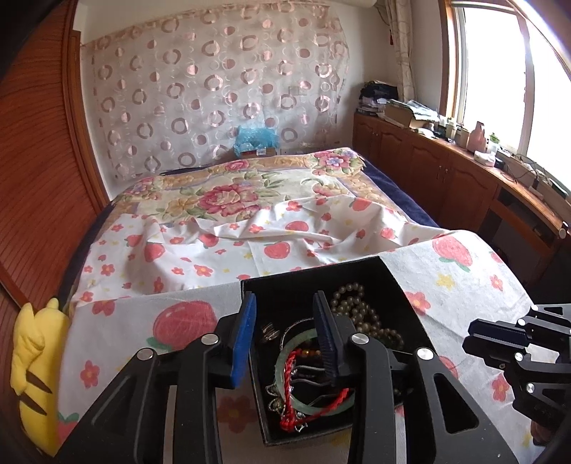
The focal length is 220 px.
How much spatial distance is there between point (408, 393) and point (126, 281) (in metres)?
0.695

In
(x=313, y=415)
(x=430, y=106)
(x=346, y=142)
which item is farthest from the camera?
(x=346, y=142)

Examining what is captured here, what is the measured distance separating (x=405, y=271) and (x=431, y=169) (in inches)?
53.55

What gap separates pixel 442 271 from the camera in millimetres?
243

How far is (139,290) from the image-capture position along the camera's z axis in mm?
493

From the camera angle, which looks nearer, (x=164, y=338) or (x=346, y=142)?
(x=164, y=338)

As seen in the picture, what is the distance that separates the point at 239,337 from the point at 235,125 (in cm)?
196.5

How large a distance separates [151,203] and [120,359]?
0.930 meters

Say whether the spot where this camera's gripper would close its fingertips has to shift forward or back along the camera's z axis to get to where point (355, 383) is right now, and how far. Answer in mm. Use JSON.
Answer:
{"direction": "back", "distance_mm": 67}

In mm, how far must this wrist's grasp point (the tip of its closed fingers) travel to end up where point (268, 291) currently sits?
53

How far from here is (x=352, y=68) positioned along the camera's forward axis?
1.498 meters

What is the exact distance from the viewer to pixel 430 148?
1.133m

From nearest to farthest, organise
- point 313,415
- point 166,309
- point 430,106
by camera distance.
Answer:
1. point 313,415
2. point 166,309
3. point 430,106

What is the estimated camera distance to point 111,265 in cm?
54.4

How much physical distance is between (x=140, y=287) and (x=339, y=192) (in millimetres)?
876

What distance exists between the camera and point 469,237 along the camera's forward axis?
0.973 feet

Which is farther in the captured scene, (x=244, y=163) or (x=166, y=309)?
(x=244, y=163)

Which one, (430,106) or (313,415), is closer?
(313,415)

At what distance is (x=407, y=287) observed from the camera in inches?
9.03

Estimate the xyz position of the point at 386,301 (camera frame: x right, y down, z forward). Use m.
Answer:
(0.092, 0.053, 0.179)

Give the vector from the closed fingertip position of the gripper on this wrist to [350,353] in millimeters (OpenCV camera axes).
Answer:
(25, 7, -58)

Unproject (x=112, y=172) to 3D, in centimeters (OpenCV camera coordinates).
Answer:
(-160.6, -65.4, 150.3)

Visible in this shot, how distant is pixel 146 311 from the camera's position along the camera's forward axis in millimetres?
209

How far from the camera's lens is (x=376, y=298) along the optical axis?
0.636 ft

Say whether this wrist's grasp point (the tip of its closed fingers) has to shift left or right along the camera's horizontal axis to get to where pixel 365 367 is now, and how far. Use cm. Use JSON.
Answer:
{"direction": "right", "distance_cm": 2.7}

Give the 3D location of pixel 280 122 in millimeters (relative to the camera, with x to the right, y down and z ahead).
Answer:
(-38, -1069, 1754)

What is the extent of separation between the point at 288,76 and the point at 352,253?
1.691 metres
